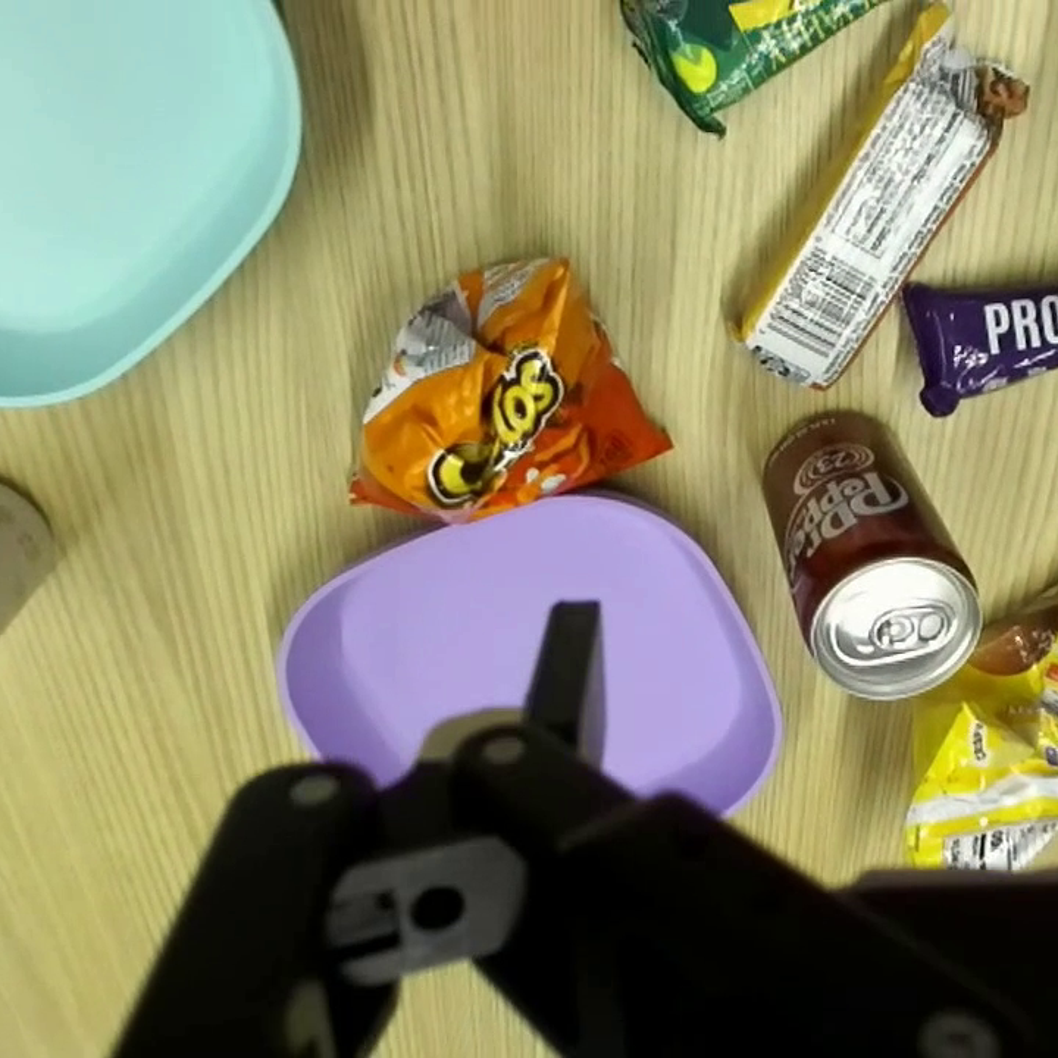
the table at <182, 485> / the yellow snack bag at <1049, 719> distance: 14 inches.
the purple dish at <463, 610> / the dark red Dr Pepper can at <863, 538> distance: 7 inches.
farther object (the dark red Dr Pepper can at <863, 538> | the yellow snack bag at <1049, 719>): The yellow snack bag.
